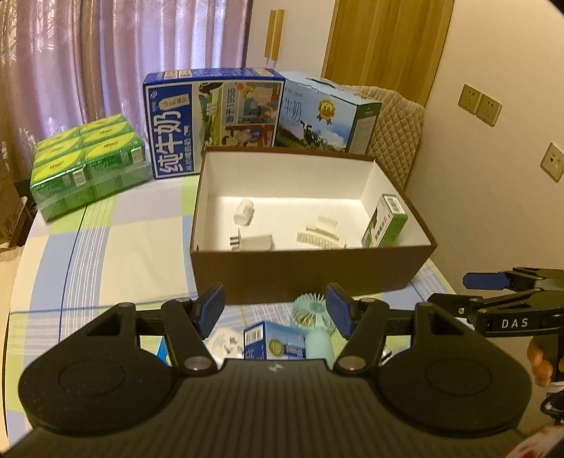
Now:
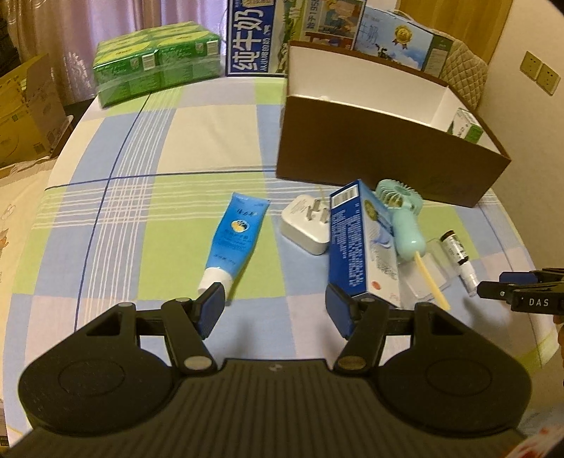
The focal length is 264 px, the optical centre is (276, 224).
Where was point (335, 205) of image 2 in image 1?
[247, 342]
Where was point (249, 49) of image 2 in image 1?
[172, 152]
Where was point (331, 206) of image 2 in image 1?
[244, 343]
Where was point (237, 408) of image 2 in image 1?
on the gripper
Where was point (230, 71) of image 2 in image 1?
[158, 175]
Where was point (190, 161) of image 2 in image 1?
[126, 292]
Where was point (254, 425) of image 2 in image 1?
on the gripper
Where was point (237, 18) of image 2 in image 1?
[156, 122]
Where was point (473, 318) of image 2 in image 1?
hidden
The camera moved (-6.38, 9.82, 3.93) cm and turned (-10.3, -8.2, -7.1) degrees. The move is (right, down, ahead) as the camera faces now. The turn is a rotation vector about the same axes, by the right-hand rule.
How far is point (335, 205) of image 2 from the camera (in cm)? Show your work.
Match in image 1: (247, 342)
Lens distortion: too large to triangulate
Depth ≈ 26.0 cm
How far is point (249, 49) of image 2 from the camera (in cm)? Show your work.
Match in image 1: (172, 152)
Lens distortion: too large to triangulate
Depth ≈ 45.6 cm
